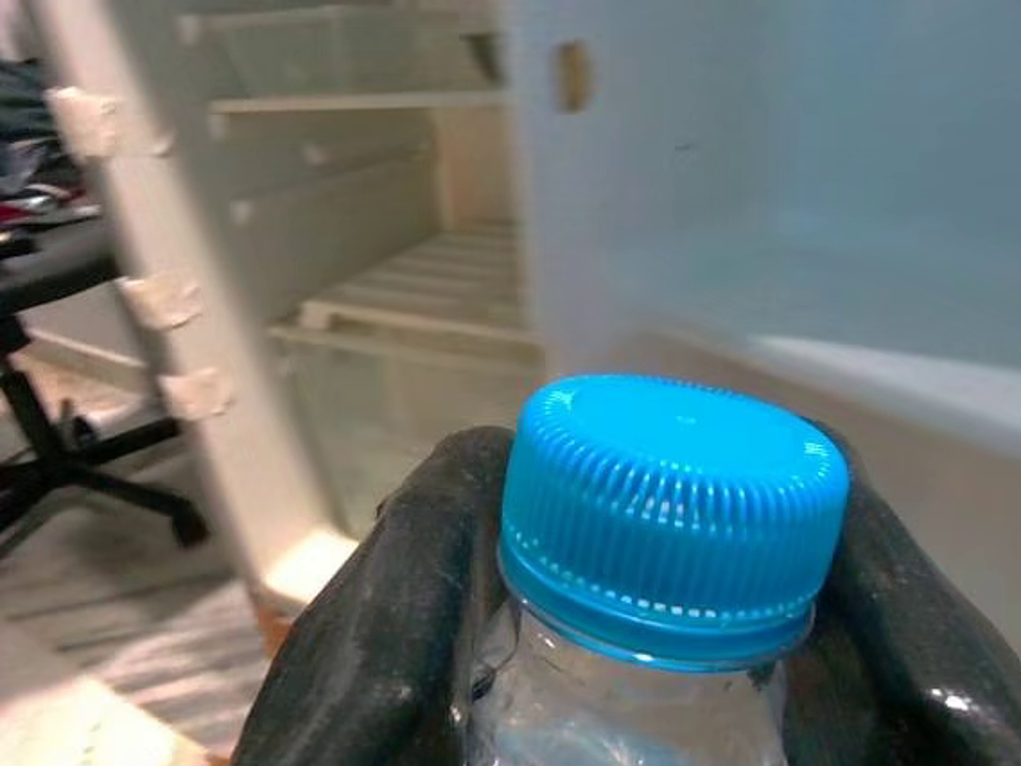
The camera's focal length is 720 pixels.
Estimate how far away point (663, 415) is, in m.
0.071
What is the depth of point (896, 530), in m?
0.070
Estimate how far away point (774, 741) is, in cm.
7.4
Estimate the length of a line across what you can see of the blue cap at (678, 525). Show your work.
Physical size ≈ 3.1 cm
Opposite edges: (507, 488), (830, 559)
Size in the image = √((830 − 507)² + (559 − 488)²) = 331 px
